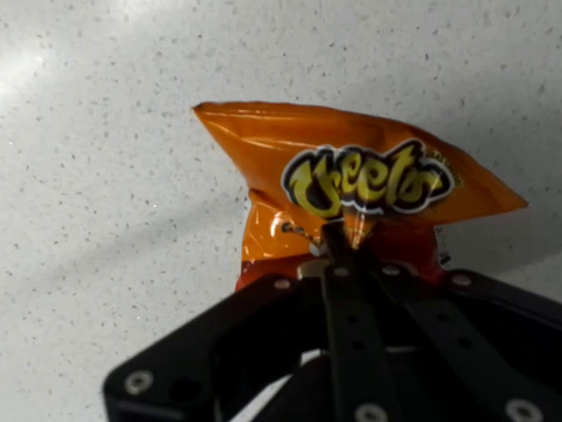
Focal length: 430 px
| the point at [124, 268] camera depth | 25.4 cm |
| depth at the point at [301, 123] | 14.0 cm |
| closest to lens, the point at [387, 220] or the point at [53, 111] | the point at [387, 220] |
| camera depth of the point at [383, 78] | 21.3 cm |
